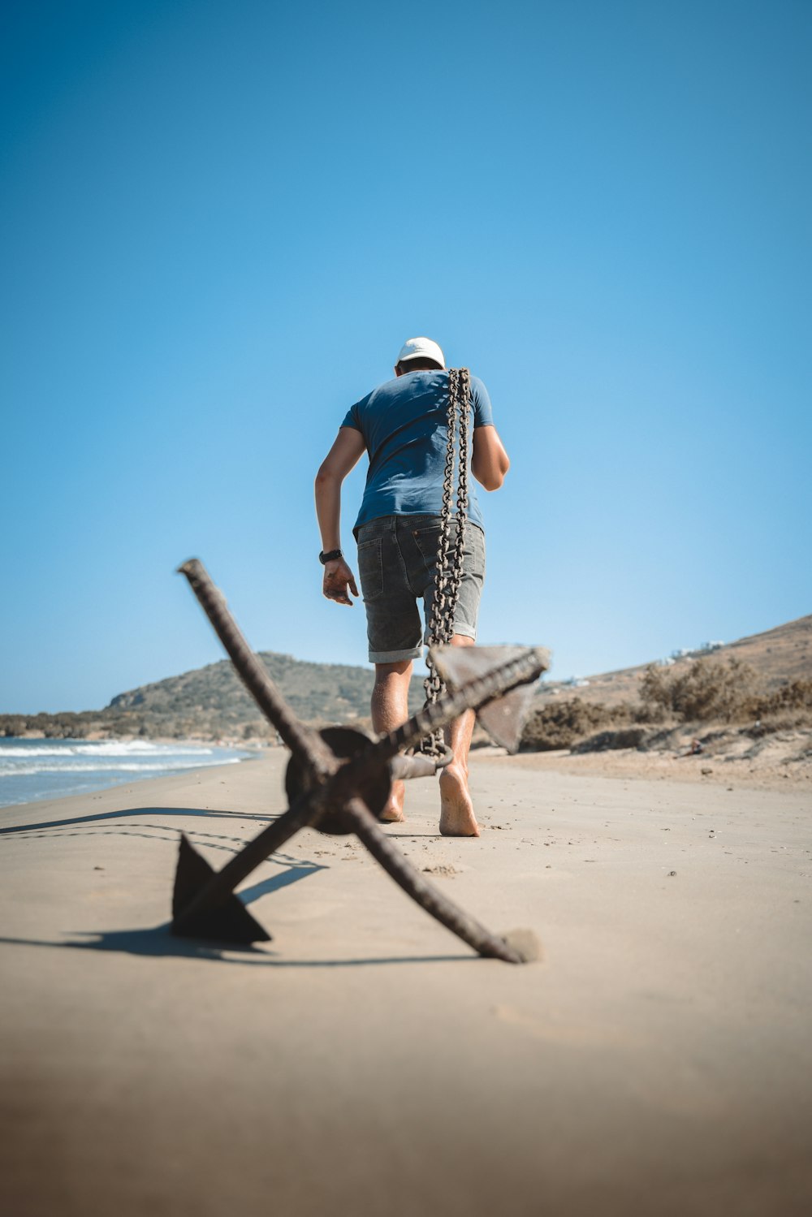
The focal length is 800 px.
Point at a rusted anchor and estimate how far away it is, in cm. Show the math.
Location: (351, 782)
Edge pixels: (172, 902), (544, 650)
Size in the image = √((544 - 172)² + (902 - 650)²) = 449 px
Physical size ≈ 74.4 cm
Depth = focal length · physical size / size in the image = 800 · 74.4 / 449 = 132.6 cm
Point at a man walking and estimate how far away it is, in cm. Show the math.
Location: (410, 543)
Edge pixels: (403, 346), (447, 835)
Size in the image = √((447 - 403)² + (835 - 346)²) = 491 px
Physical size ≈ 164.6 cm
Depth = focal length · physical size / size in the image = 800 · 164.6 / 491 = 268.2 cm
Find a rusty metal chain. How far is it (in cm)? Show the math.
Location: (443, 546)
Edge pixels: (432, 755), (461, 368)
Size in the image = √((461 - 432)² + (755 - 368)²) = 388 px
Physical size ≈ 111.7 cm
Depth = focal length · physical size / size in the image = 800 · 111.7 / 388 = 230.3 cm
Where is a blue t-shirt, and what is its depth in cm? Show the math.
Location: (412, 444)
Edge pixels: (397, 515), (427, 371)
Size in the image = √((427 - 397)² + (515 - 371)²) = 147 px
Physical size ≈ 50.2 cm
Depth = focal length · physical size / size in the image = 800 · 50.2 / 147 = 273.2 cm
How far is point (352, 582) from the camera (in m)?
2.709
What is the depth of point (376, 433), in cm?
279.0
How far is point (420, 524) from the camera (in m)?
2.554
